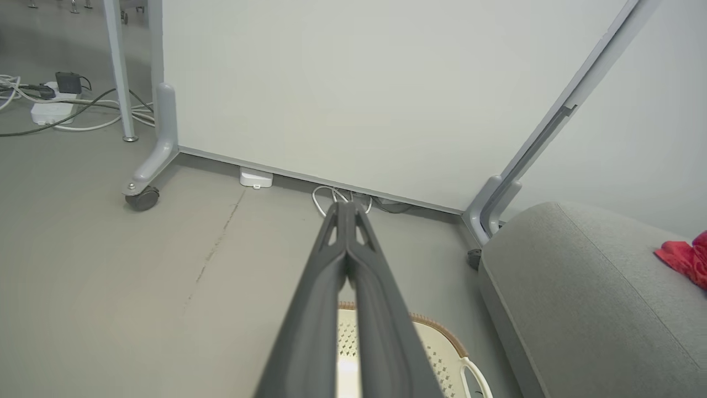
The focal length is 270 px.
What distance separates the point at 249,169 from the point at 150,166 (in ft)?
0.799

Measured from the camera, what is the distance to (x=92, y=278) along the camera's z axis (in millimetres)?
474

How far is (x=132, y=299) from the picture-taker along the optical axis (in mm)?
472

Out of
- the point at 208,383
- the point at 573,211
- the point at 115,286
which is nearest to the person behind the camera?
the point at 208,383

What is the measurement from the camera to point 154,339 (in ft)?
1.432

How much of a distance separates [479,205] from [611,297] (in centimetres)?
52.0

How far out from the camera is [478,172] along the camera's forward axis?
2.734 feet

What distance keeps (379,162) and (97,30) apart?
1767mm

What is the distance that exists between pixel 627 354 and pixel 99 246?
0.924m

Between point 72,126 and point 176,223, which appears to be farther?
point 72,126

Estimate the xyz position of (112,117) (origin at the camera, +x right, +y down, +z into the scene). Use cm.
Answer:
(-79.0, -24.2, 85.2)

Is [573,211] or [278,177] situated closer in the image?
[573,211]

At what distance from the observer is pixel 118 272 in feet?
1.637

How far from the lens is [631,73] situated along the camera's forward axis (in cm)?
66.0

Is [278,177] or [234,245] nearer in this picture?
[234,245]

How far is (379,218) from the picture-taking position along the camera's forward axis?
880 mm

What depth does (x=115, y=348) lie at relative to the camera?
1.340 feet

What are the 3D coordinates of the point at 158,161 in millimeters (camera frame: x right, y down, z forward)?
(-486, -73, 660)

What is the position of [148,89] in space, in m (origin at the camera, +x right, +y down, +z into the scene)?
(-0.843, -0.419, 1.078)

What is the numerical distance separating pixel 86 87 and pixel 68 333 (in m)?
0.922

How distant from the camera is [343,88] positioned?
658mm

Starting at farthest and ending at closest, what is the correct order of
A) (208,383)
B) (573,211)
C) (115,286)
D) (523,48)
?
(523,48)
(573,211)
(115,286)
(208,383)

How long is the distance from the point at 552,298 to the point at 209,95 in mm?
854
